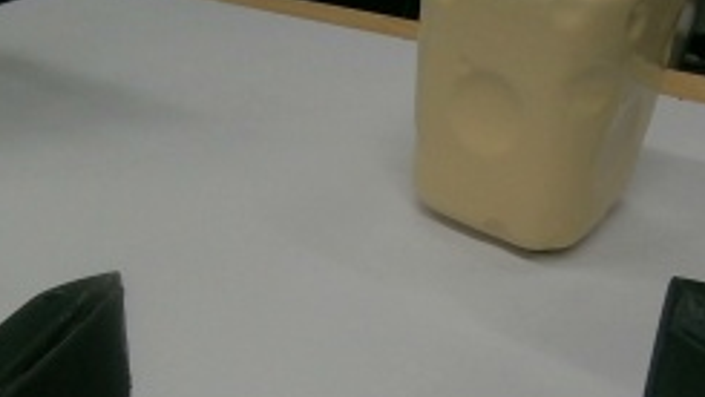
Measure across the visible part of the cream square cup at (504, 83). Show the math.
Physical size ~ 9.9 cm
Endpoints: (418, 72), (654, 104)
Size in pixels = sqrt((654 - 418)**2 + (104 - 72)**2) = 238 px
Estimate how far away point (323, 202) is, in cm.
31.3
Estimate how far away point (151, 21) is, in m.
0.55
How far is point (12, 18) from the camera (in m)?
0.57
